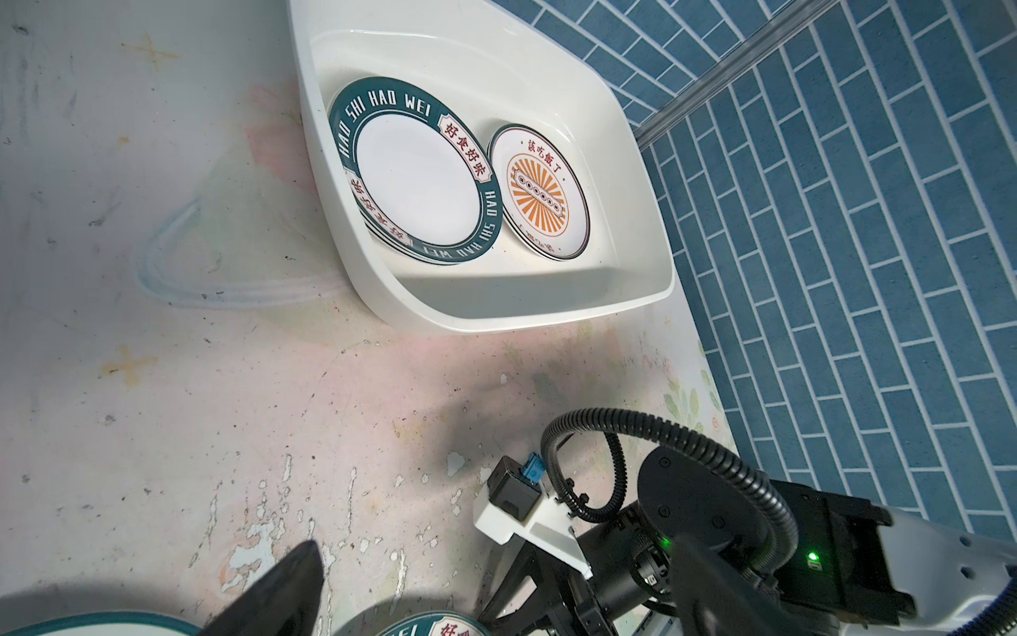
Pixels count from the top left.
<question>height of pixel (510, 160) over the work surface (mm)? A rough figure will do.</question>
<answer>Its height is 21 mm.</answer>
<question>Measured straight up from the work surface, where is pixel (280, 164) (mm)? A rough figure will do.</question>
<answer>Its height is 0 mm.</answer>
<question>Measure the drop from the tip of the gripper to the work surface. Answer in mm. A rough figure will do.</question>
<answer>The tips are 208 mm up.</answer>
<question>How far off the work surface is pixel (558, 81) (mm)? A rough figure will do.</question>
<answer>Its height is 61 mm.</answer>
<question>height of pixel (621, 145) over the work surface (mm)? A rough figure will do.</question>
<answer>Its height is 75 mm.</answer>
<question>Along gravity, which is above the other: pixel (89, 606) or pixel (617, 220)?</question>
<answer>Pixel (617, 220) is higher.</answer>
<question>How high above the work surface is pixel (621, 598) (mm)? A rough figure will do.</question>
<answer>Its height is 111 mm.</answer>
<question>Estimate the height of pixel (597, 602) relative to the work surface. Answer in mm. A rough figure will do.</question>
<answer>Its height is 99 mm.</answer>
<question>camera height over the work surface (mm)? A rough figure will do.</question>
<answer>It's 292 mm up.</answer>
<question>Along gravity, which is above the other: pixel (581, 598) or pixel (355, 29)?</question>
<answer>Pixel (581, 598) is higher.</answer>
